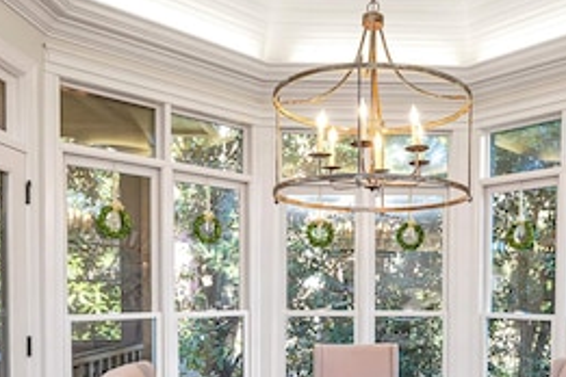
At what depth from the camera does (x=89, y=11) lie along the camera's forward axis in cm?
361

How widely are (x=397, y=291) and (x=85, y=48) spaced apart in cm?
241

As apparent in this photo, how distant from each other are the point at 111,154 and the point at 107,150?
33 millimetres

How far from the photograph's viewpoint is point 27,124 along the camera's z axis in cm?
342

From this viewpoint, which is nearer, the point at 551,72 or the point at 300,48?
the point at 551,72

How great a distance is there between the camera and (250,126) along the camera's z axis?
14.2ft

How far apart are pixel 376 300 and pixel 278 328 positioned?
72 cm

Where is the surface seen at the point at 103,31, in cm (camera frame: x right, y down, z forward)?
(-92, -82, 373)

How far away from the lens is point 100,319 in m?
3.60

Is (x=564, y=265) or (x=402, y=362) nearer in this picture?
(x=564, y=265)

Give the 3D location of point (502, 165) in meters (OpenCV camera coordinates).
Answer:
(1.54, -0.17, 3.87)

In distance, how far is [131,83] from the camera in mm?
3861

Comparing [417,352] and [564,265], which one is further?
[417,352]

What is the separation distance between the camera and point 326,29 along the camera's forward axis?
4.17 metres

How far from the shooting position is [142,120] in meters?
3.97

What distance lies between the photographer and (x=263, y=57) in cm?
432

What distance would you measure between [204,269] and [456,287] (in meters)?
1.73

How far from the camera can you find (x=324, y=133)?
2.23m

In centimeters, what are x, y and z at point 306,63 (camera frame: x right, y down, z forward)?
(22, -82, 420)

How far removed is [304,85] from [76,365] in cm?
230

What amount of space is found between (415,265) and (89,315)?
209cm
